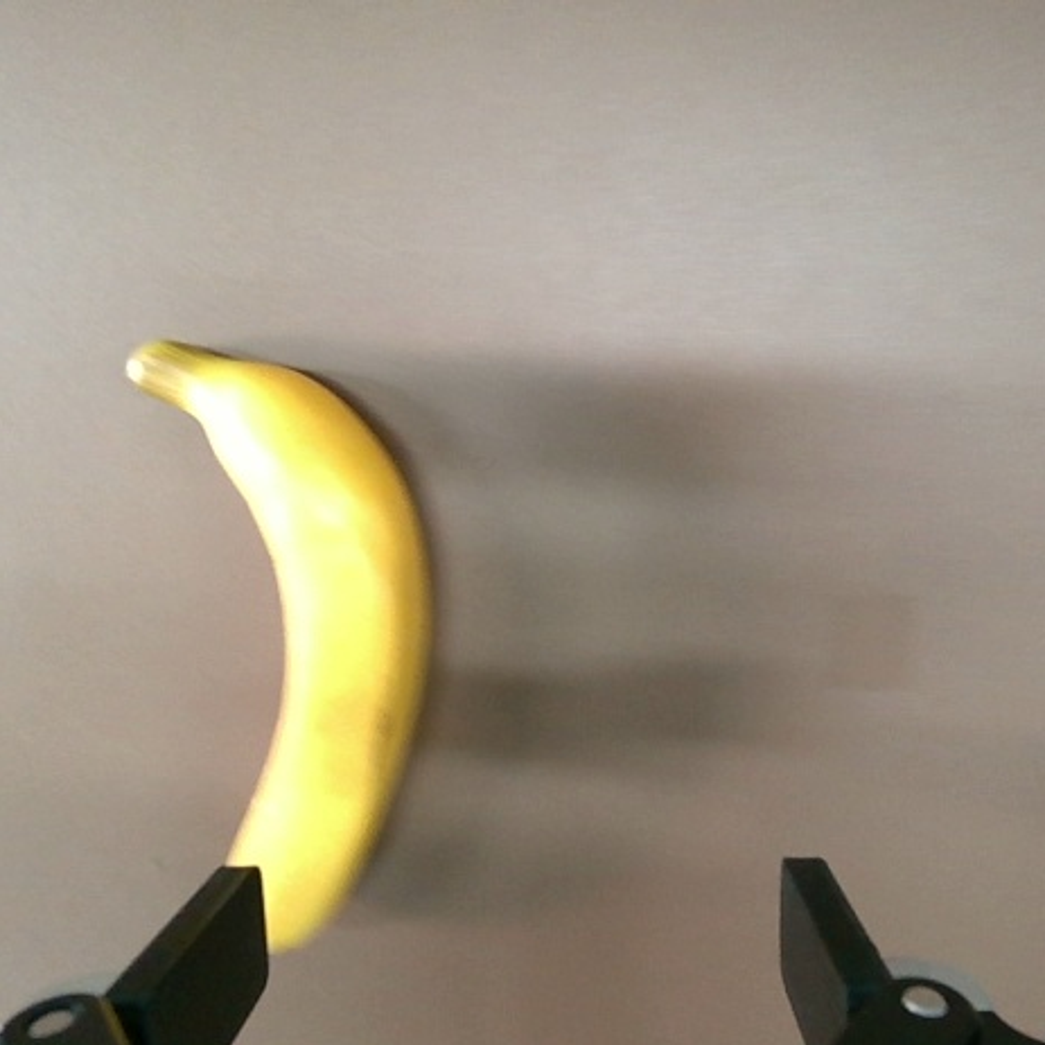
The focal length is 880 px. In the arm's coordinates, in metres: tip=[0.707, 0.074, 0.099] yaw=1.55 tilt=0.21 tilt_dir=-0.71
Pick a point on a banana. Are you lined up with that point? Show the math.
Banana: at (339, 630)
Where the gripper would land: (594, 672)
Gap right in the image ≈ -0.065 m
Gap up in the image ≈ 0.024 m
Image right, in the arm's axes = (cos(yaw), sin(yaw)) = (cos(1.55), sin(1.55)) = (0.021, 1.000)
Image up, in the arm's axes = (-sin(yaw), cos(yaw)) = (-1.000, 0.021)
Move = gap right * image right + gap up * image up = -0.065 * (0.021, 1.000) + 0.024 * (-1.000, 0.021) = (-0.025, -0.064) m
New position = tip + move = (0.707, 0.074) + (-0.025, -0.064) = (0.682, 0.010) m
Distance to move = sqrt((-0.025)^2 + (-0.064)^2) = 0.069 m
Lined up (within 0.02 m)? 0.069 >= 0.02, so no
